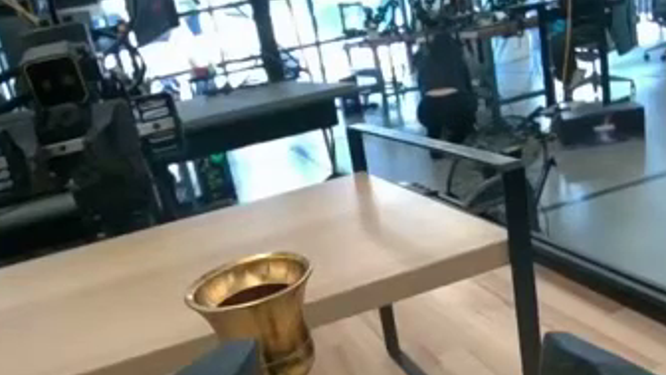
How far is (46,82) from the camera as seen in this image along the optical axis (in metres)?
0.57

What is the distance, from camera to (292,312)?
16.0 cm

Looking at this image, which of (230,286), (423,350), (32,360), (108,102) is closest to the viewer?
(230,286)

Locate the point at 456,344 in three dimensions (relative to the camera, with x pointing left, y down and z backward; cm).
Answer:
(-9.6, 12.1, -48.5)

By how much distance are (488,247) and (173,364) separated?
140 millimetres

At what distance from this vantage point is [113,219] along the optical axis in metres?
0.71

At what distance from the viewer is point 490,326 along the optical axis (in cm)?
50.3

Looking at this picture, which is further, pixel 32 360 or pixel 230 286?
pixel 32 360

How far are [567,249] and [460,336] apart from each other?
15.8cm

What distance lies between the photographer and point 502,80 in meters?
5.39

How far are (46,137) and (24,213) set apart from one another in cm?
50.4

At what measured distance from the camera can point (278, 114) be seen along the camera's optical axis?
1.12 metres

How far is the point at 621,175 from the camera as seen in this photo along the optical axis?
3.80m

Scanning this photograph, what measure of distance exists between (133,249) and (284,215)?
0.302ft

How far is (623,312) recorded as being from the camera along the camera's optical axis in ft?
1.58

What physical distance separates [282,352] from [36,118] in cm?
49.8

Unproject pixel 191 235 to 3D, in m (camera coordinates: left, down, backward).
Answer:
(0.086, 0.029, -0.389)

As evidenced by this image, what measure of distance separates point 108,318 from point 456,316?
1.067 feet

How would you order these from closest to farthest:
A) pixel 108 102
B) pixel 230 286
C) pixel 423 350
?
pixel 230 286
pixel 423 350
pixel 108 102

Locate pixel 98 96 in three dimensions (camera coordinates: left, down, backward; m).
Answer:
(0.216, -0.082, -0.603)

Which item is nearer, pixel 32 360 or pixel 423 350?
pixel 32 360

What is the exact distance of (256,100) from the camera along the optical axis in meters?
1.20
